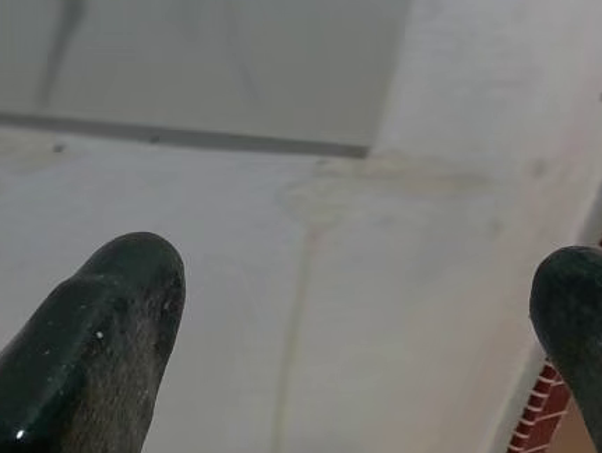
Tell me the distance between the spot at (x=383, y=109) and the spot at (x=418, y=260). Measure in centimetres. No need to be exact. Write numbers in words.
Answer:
fourteen centimetres
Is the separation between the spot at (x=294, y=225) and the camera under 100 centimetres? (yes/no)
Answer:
yes
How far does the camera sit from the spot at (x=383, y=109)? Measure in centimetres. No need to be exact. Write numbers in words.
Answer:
forty centimetres
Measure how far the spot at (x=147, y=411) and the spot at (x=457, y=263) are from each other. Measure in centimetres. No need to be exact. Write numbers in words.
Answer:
forty-five centimetres
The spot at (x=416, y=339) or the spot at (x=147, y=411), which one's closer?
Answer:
the spot at (x=147, y=411)
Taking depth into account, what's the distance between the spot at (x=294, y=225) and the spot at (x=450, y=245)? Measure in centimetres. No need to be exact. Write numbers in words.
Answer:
fifteen centimetres
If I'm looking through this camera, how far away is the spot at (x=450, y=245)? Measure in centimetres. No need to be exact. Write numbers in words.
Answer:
forty-nine centimetres
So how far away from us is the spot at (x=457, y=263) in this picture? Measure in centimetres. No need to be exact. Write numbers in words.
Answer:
fifty centimetres
